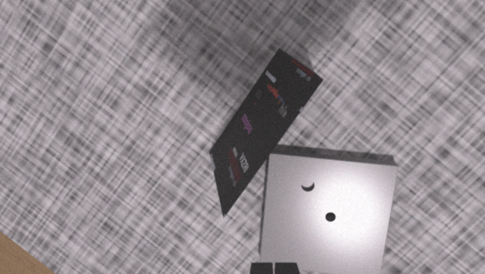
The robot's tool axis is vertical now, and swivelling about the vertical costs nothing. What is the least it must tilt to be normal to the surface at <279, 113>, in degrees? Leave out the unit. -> 70
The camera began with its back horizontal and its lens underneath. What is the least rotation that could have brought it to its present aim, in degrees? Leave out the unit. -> 14
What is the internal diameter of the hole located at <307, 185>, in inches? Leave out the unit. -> 0.4
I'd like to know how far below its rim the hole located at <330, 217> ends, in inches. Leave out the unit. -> 0.4
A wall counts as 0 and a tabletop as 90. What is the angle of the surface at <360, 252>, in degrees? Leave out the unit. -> 90
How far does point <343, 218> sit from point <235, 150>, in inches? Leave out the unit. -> 3.7
